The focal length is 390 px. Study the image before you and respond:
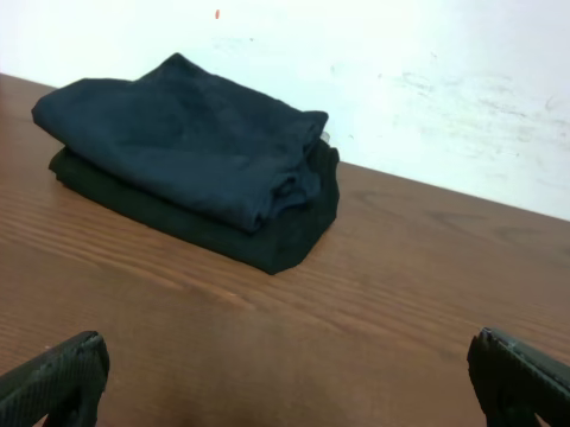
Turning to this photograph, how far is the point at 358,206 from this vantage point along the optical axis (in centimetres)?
51.0

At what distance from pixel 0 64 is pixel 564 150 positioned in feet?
2.928

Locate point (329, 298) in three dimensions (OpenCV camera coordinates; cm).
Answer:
(4.1, 7.8, 35.5)

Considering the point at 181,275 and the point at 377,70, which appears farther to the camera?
the point at 377,70

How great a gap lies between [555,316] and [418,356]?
0.195 meters

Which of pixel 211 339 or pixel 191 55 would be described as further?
pixel 191 55

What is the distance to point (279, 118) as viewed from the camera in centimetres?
50.7

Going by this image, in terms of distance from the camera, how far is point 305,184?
0.399m

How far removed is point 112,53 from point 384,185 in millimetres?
460

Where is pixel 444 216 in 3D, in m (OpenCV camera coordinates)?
(0.225, 0.004, 0.540)

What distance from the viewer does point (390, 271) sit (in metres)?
0.408

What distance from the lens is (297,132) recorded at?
0.464m

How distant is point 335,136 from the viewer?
1.982 ft

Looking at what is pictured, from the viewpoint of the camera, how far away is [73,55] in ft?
1.971

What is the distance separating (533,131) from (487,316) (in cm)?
32.6

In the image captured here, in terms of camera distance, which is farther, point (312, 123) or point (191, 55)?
point (191, 55)

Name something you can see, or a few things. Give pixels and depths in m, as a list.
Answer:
- white wall [442, 83]: 0.540 m

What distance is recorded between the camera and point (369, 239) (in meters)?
0.450
